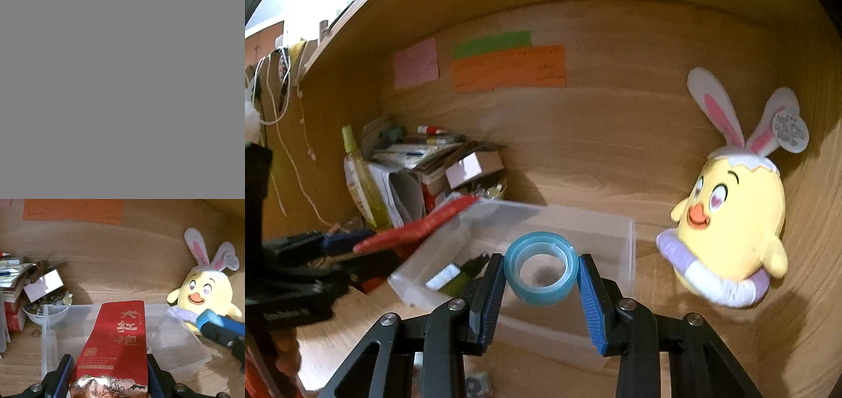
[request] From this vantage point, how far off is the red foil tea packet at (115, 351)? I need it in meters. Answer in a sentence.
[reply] It's roughly 0.113 m from the lens.
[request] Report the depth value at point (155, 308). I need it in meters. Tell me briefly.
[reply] Roughly 0.328 m.
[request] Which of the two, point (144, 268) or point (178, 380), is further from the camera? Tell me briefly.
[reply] Probably point (144, 268).
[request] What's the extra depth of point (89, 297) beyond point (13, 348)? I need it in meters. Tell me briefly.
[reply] By about 0.155 m.
